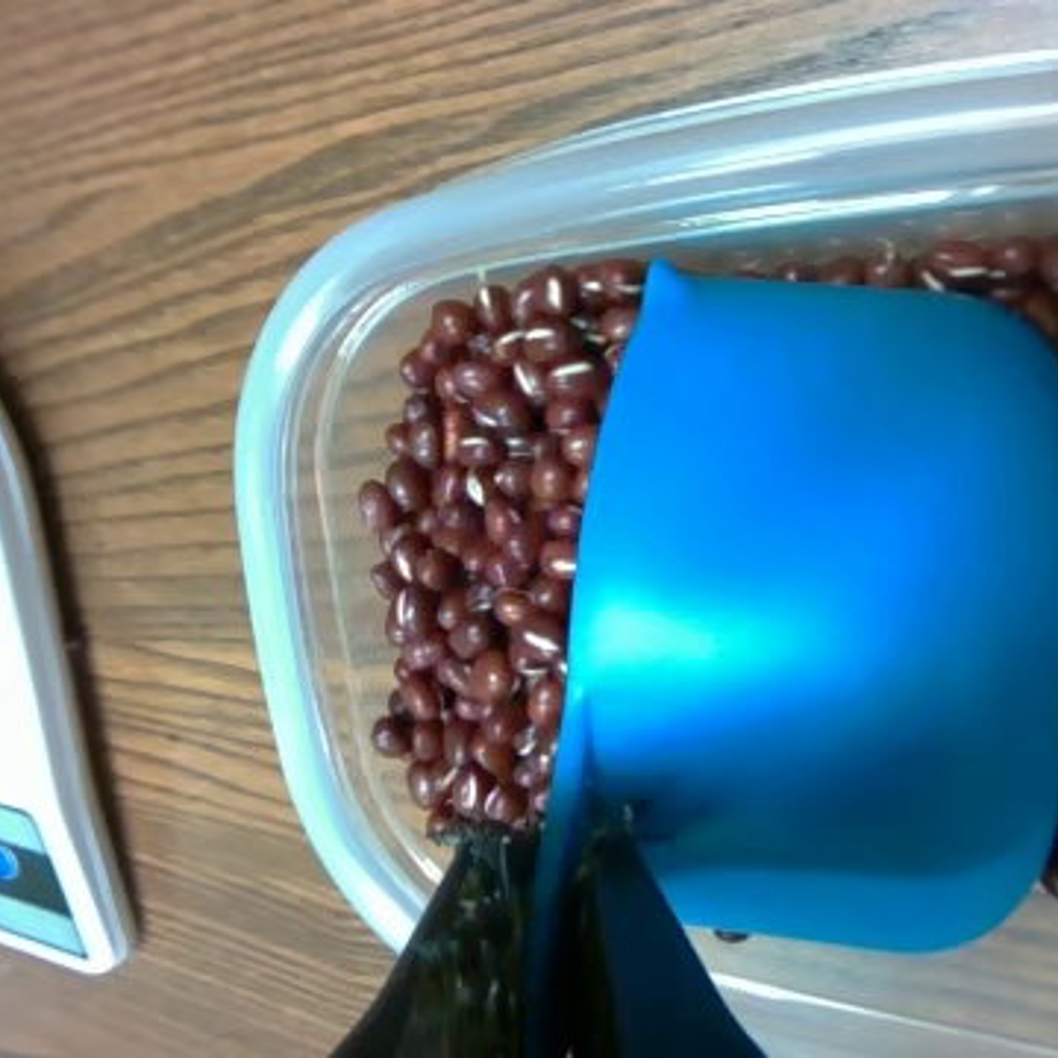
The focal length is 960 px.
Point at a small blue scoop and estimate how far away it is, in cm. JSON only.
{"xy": [827, 618], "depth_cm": 9.0}
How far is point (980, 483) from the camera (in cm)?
9.5
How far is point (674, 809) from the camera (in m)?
0.094
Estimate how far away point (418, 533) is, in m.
0.138
